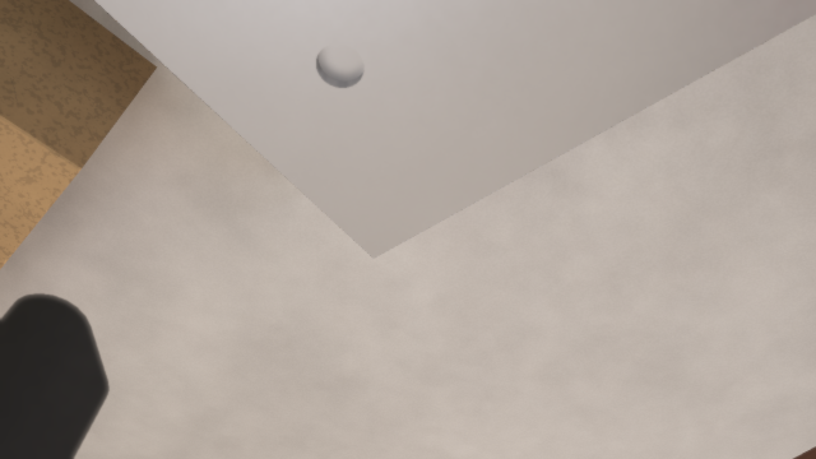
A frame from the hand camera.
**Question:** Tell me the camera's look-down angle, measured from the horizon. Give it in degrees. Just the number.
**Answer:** 49

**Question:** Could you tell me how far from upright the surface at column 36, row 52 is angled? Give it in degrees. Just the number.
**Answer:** 0

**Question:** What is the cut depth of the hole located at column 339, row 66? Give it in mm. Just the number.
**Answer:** 3

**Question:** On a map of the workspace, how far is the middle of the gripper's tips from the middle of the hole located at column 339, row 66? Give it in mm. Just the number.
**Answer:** 38

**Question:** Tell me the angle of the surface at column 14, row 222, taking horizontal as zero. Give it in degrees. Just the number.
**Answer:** 0

